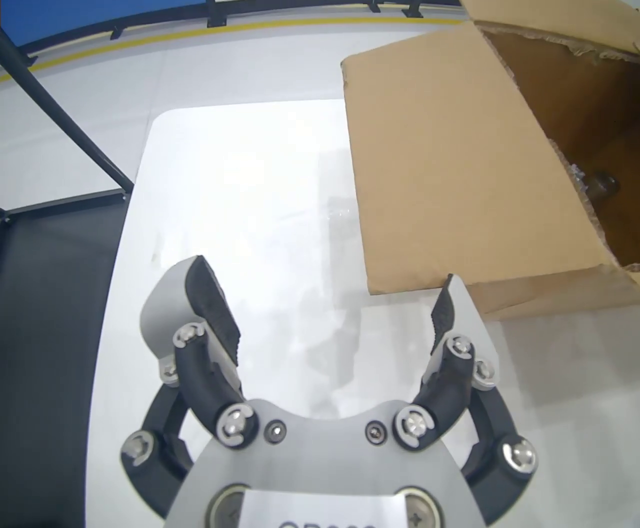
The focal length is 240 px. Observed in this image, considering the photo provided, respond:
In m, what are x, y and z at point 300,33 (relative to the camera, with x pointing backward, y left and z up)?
(-1.540, 0.172, 1.567)

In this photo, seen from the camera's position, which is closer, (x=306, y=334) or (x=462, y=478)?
(x=462, y=478)

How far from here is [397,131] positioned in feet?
0.542

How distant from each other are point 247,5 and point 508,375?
245.3cm

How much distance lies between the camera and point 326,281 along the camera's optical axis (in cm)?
27.1

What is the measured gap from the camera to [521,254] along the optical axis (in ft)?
0.401

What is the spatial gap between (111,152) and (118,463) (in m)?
1.439

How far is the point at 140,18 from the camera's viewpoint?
4.864 ft

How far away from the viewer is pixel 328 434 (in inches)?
2.22

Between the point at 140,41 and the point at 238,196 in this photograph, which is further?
the point at 140,41

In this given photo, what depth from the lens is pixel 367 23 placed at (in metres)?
1.614

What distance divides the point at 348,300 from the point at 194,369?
20.4 cm

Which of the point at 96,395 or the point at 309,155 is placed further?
the point at 309,155

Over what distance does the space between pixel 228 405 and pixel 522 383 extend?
0.293 meters

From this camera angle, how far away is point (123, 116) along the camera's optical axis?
1199 mm

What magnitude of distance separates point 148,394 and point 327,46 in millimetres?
2000

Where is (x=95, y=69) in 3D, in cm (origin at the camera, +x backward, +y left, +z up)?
(-137.3, 147.9, 125.1)

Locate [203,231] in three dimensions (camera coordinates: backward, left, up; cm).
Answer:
(-28.9, 14.8, 4.0)

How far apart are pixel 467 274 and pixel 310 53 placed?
1.898m

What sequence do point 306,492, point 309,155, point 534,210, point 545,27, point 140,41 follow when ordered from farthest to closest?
point 140,41, point 309,155, point 545,27, point 534,210, point 306,492

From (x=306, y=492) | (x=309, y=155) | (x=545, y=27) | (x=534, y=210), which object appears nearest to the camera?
(x=306, y=492)

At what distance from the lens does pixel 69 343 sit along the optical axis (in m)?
0.423

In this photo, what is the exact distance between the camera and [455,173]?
0.470 ft
